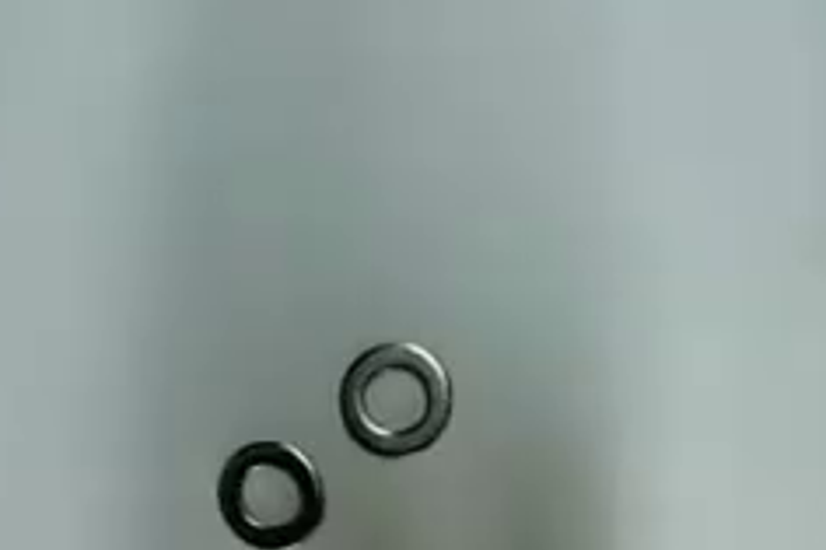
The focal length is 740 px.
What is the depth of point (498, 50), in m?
0.135
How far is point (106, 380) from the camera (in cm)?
12.8
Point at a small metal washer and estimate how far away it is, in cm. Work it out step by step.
Position in the image: (393, 355)
Endpoints: (395, 345), (395, 457)
Apparent span = 457 - 345 = 112 px
Physical span: about 1.9 cm
Distance = focal length * physical span / apparent span = 740 * 1.9 / 112 = 12.6 cm
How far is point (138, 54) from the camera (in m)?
0.136
